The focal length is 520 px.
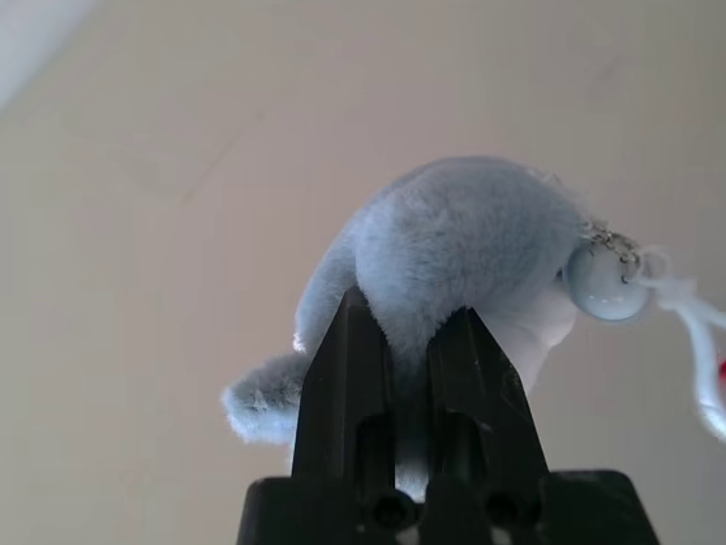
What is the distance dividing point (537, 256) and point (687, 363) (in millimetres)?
82

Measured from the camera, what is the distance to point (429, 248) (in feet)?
0.349

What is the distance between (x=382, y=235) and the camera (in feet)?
0.363

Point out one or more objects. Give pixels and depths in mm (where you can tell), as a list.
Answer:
- grey plush (462, 236): 108 mm
- white cord (716, 407)

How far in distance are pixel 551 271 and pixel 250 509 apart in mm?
80

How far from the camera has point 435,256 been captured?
0.347 feet

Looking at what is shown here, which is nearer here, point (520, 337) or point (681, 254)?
point (520, 337)

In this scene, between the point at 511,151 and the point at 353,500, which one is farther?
the point at 511,151

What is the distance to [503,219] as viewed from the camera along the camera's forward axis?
0.362 ft

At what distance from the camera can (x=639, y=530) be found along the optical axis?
5.6cm

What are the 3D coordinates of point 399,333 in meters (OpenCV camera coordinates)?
(0.007, 0.012, 0.101)

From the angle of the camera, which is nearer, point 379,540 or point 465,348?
point 379,540

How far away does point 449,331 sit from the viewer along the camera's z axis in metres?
0.100

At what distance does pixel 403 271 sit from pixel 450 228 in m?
0.014

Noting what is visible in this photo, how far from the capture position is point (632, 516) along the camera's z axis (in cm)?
5.7

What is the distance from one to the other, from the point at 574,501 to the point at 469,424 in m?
0.021

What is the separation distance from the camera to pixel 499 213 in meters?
0.111

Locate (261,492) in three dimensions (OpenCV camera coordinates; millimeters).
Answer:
(-12, 27, 62)
